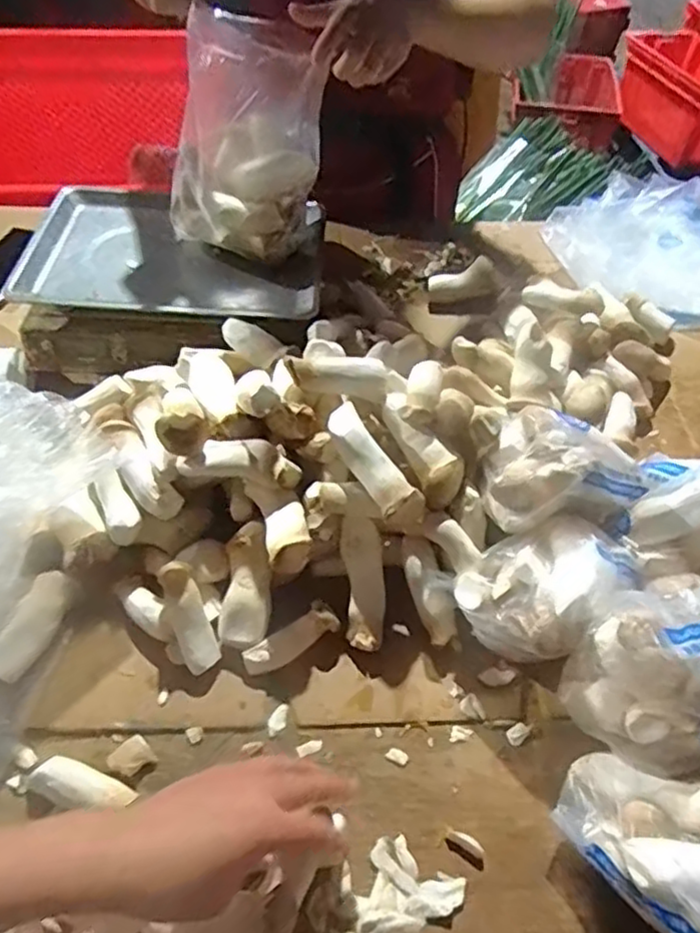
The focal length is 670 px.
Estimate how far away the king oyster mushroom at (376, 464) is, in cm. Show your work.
Edges: (334, 409), (418, 529)
True span ~ 12.7 cm
Span in pixels = sqrt((418 - 334)**2 + (529 - 409)**2) = 146 px
Distance = focal length * true span / span in pixels = 670 * 12.7 / 146 = 58.3 cm
